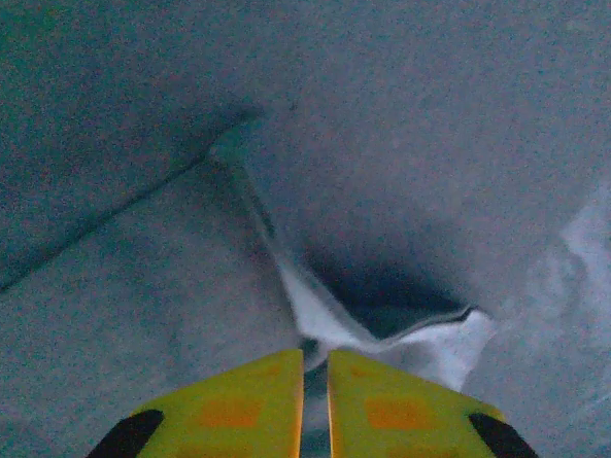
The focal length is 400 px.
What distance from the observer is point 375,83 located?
13.3cm

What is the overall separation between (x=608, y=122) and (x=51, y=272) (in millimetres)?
240

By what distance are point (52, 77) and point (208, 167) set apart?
0.143 feet

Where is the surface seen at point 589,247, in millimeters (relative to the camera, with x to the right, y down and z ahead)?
(156, 10, 217)

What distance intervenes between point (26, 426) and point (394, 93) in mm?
155

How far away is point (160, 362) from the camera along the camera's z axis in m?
0.131

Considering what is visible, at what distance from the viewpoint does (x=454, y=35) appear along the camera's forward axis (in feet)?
0.458

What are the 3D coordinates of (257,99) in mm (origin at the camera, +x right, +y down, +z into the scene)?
(-14, -38, 118)

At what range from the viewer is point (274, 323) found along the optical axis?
14.5 centimetres

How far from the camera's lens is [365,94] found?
0.132m

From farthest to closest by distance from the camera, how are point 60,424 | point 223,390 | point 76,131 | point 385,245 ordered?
point 385,245
point 60,424
point 76,131
point 223,390

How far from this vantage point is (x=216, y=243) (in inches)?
4.98

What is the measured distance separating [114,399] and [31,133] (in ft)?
0.276

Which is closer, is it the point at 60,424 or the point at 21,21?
the point at 21,21

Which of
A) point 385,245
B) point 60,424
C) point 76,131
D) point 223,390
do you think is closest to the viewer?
point 223,390

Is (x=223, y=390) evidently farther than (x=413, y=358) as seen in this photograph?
No

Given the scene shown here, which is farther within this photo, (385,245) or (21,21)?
(385,245)

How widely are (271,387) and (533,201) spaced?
6.46 inches

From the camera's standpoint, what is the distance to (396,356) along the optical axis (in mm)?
158

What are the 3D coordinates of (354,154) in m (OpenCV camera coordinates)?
(0.017, -0.025, 0.137)

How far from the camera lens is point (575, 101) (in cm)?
17.6

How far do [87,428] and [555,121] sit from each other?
0.217 metres

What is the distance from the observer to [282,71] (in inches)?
4.67
